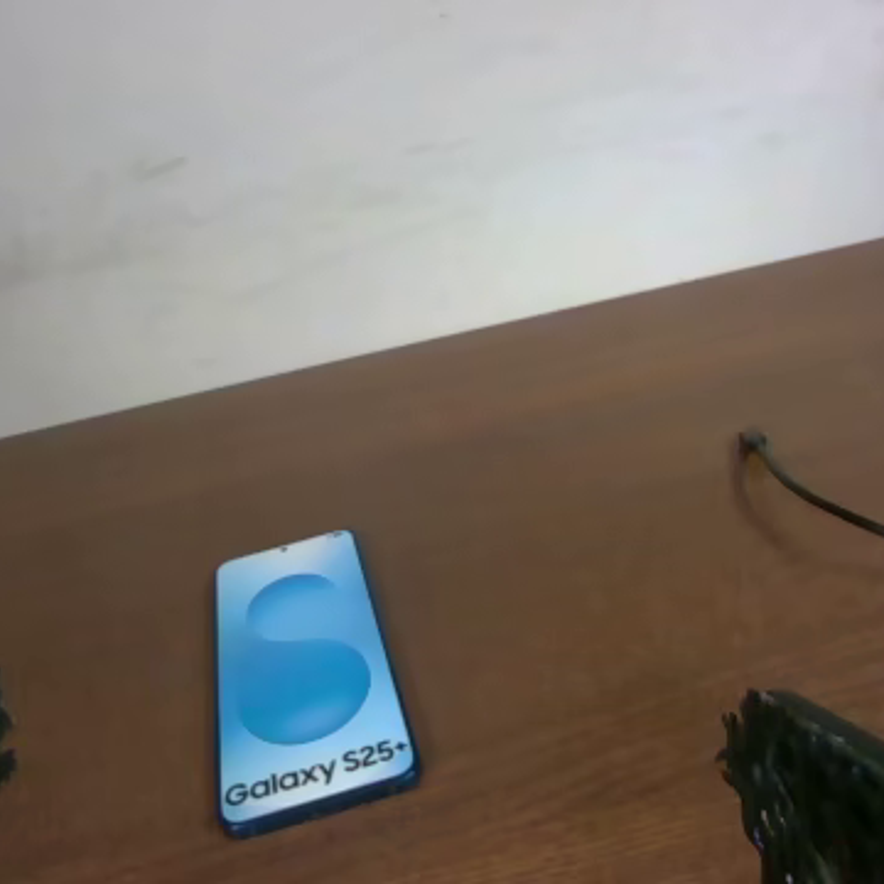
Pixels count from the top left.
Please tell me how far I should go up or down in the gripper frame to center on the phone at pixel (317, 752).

Down 0.164m

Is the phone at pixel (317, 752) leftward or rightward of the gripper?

Left

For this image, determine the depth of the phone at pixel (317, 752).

About 0.300m

